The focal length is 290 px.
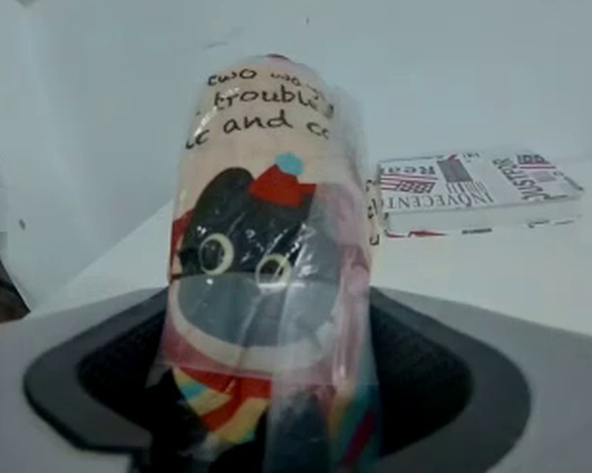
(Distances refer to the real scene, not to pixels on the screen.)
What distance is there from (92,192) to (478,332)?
0.893 meters

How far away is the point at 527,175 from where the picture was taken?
12.97 inches

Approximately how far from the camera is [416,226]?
1.115ft

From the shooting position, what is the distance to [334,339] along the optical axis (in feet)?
0.284

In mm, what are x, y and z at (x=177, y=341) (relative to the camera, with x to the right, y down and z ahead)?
(-34, 33, 85)

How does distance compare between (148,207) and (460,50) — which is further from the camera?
(148,207)

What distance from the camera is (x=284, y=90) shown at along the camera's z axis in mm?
92

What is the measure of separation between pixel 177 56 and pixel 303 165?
0.514m

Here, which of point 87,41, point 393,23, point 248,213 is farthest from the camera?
point 87,41

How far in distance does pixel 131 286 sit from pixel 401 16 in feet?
1.752

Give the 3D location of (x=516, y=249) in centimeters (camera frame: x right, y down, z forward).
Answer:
(23.5, 2.7, 28.3)

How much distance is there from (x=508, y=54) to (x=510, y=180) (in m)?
0.201

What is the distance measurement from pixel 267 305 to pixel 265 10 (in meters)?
0.471

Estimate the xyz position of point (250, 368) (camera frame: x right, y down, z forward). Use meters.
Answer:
(-0.012, 0.036, 0.079)

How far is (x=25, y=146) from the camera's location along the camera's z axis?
555 mm

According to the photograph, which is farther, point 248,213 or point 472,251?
point 472,251

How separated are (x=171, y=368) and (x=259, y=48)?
472mm

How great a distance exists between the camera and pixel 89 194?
0.713m

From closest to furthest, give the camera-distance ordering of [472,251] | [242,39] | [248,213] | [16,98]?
1. [248,213]
2. [472,251]
3. [242,39]
4. [16,98]

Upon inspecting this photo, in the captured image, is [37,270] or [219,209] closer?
[219,209]

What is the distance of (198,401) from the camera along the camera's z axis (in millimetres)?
80

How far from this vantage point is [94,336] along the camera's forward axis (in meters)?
0.070

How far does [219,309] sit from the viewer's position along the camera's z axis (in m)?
0.083
